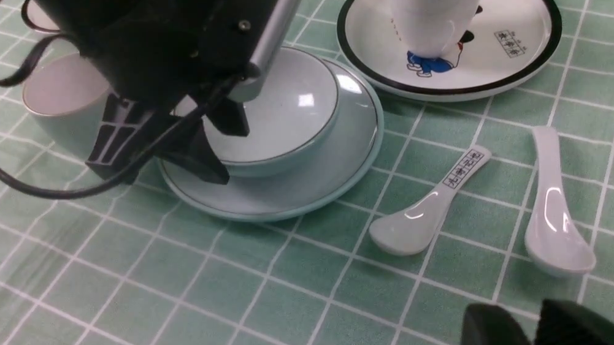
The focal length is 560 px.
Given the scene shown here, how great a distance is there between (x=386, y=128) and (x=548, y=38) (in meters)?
0.156

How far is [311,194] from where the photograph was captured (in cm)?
40.2

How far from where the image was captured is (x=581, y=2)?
0.523 metres

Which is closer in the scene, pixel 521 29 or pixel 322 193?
pixel 322 193

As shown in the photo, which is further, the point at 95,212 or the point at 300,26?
the point at 300,26

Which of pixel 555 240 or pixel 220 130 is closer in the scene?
pixel 555 240

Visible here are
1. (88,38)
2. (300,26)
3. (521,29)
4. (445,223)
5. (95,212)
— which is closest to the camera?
(88,38)

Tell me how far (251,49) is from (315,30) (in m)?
0.270

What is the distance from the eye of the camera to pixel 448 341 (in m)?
0.337

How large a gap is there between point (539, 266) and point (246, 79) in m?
0.217

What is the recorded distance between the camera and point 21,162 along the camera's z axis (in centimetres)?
48.3

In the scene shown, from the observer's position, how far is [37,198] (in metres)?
0.454

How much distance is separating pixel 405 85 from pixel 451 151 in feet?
0.214

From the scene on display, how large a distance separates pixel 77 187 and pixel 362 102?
9.49 inches

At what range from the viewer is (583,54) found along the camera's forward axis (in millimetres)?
480

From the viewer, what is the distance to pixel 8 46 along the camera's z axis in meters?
0.594

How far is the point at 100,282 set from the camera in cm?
39.7

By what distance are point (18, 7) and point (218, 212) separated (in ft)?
1.348

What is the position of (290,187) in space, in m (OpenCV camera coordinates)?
(-0.012, 0.011, 0.412)

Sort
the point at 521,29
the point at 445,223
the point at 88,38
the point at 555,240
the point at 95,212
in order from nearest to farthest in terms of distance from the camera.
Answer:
1. the point at 88,38
2. the point at 555,240
3. the point at 445,223
4. the point at 95,212
5. the point at 521,29

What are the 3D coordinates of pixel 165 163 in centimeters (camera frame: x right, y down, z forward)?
(-11.0, -0.7, 43.8)

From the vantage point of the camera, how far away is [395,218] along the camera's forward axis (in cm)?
38.2

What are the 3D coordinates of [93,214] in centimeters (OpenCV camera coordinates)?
(-16.6, 3.3, 43.7)
